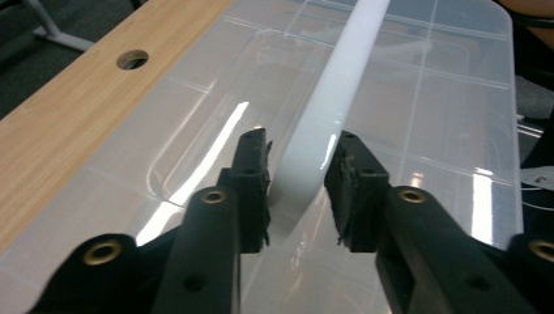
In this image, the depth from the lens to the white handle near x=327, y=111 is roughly 10.0 centimetres.
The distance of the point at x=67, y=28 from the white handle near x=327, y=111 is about 205.0 centimetres.
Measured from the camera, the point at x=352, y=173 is 8.4 centimetres away.
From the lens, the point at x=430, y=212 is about 6.9 centimetres away.
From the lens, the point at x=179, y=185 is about 32.1 centimetres away.
